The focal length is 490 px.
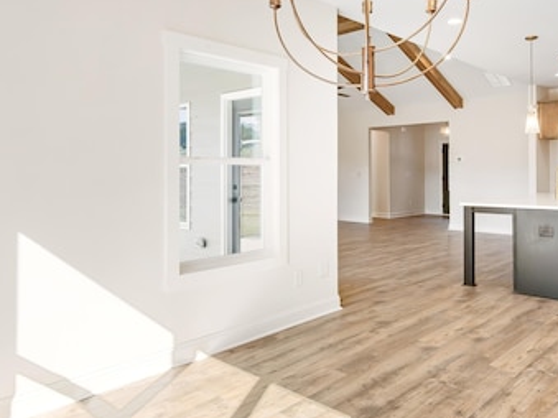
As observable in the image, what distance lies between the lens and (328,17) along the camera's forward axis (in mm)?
4098

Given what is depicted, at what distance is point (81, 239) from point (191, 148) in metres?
2.62

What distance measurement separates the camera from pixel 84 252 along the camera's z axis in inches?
111

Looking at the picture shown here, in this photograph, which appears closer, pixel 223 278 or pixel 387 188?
pixel 223 278

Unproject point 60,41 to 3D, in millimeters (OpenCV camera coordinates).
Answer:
(-1165, -904, 2653)

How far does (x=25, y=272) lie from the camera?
103 inches

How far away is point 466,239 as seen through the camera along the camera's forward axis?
5131 millimetres

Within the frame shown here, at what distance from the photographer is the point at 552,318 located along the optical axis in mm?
4049

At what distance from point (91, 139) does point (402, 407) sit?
2.22m

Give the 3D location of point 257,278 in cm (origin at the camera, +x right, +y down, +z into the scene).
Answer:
(-14, 50, 370)

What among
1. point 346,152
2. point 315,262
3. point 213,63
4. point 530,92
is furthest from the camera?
point 346,152

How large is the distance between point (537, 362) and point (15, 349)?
3020 millimetres

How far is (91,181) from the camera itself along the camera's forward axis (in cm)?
282

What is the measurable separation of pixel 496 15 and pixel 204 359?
153 inches

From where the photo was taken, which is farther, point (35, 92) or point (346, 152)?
point (346, 152)

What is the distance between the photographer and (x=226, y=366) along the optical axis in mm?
3244

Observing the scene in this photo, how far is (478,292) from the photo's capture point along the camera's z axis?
494 cm

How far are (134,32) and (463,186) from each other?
799 centimetres

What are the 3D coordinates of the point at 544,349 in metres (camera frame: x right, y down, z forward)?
(1.84, 0.96, 3.37)

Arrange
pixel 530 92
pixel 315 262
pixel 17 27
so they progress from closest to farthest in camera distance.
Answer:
pixel 17 27 → pixel 315 262 → pixel 530 92

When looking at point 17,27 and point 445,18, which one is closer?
point 17,27

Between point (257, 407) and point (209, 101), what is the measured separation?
325 cm

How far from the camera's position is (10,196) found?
2.55m
